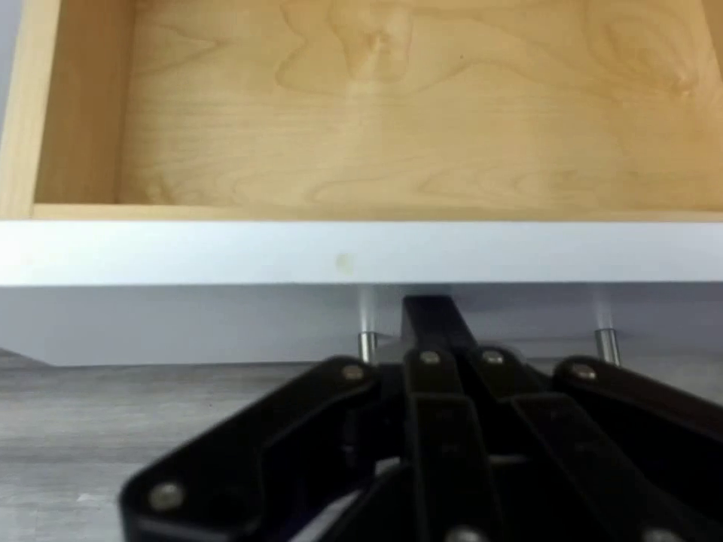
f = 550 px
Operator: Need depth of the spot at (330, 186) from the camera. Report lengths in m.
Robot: 0.267
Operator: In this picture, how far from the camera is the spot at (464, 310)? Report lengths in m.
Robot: 0.170
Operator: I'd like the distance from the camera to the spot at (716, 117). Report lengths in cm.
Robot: 30.8
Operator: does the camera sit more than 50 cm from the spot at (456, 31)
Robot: no
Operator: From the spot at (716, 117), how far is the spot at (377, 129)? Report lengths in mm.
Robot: 183
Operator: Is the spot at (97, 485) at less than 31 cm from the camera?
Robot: yes
